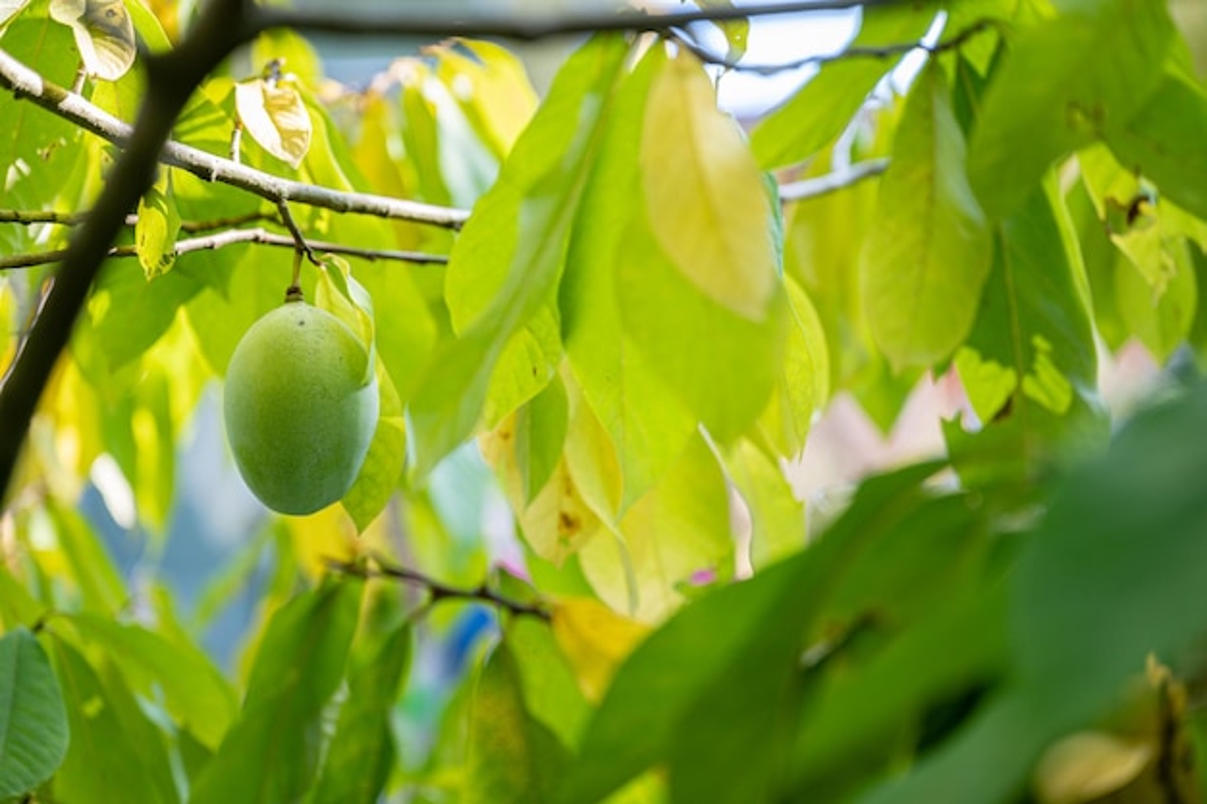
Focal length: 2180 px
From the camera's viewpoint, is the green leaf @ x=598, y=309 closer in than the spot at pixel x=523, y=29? No.
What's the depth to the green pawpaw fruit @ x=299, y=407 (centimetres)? ~100.5 centimetres.
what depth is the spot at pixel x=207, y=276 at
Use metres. ~1.147 metres.
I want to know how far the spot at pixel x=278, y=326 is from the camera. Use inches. ~39.4 inches.
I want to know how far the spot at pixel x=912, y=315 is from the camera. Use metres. ~0.940 metres.
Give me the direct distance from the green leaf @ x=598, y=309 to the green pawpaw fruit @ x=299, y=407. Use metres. ~0.164 metres.
